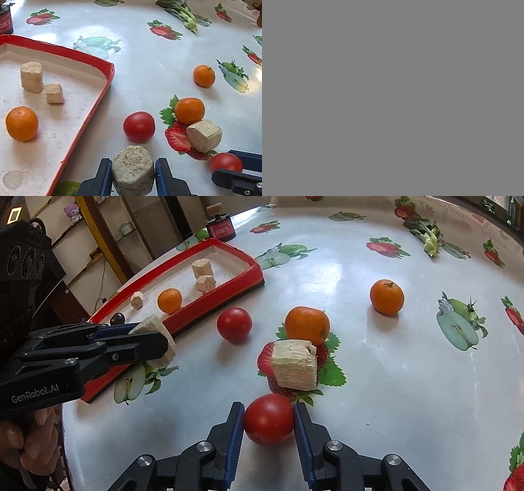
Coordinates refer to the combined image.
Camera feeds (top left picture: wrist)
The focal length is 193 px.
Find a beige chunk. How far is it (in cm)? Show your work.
Position in the image: (132, 176)
Edges: (112, 174), (154, 172)
Span in pixels = sqrt((154 - 112)^2 + (174 - 172)^2) = 42 px
True span: about 2.4 cm
Depth = focal length * true span / span in pixels = 193 * 2.4 / 42 = 11.0 cm
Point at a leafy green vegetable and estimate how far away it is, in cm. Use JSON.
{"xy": [183, 11], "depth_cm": 44.7}
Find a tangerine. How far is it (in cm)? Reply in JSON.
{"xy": [22, 123], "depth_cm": 15.8}
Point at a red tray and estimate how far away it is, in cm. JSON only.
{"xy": [86, 60], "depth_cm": 23.8}
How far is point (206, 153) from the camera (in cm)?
21.2
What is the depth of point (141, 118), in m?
0.19
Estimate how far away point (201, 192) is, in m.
0.18
